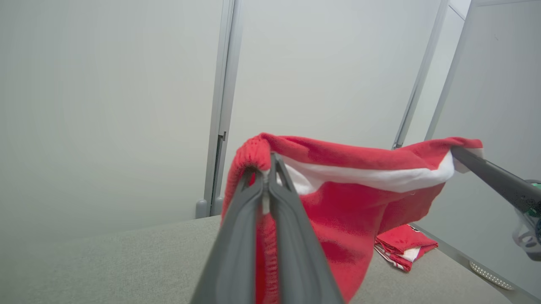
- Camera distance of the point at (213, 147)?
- 726 millimeters.
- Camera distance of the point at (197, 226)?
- 460 millimeters.
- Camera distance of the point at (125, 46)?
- 523 millimeters.
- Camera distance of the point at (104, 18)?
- 486 millimeters.
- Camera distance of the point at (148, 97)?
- 583 millimeters.
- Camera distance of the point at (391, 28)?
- 927 millimeters.
